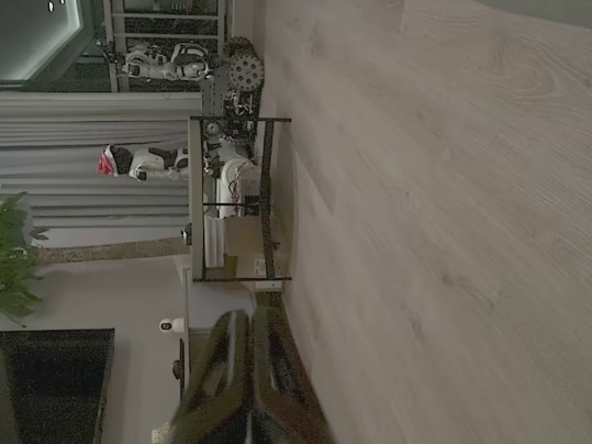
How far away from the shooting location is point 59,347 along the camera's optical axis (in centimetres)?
268.7

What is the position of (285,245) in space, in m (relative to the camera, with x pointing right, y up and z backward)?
(-0.058, -0.121, -2.687)

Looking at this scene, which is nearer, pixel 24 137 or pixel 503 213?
pixel 503 213

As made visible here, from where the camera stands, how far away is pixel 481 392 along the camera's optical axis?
37.14 inches

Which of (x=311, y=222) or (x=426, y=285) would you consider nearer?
(x=426, y=285)

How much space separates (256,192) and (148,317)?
90.8 centimetres

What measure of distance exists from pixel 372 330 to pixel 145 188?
110.11 inches

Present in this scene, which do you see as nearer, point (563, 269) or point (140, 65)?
point (563, 269)

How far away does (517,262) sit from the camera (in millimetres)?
833

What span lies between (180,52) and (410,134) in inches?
96.94

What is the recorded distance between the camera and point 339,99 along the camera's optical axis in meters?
1.73

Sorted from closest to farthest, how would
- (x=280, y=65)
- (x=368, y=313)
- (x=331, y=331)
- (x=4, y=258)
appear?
(x=368, y=313) → (x=331, y=331) → (x=280, y=65) → (x=4, y=258)

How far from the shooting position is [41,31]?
148.63 inches

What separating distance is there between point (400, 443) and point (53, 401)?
5.673 ft

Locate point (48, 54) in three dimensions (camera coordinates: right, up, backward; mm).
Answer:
(-1787, 1209, -3850)

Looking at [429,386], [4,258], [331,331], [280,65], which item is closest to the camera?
[429,386]

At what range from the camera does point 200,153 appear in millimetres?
2368

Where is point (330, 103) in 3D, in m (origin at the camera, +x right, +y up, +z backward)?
(0.108, 0.384, -1.833)

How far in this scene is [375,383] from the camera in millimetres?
1482

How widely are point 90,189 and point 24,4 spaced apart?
1349mm

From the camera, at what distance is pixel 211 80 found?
10.782 ft

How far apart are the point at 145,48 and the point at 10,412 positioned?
2.20 metres

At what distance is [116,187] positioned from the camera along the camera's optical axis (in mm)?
3889
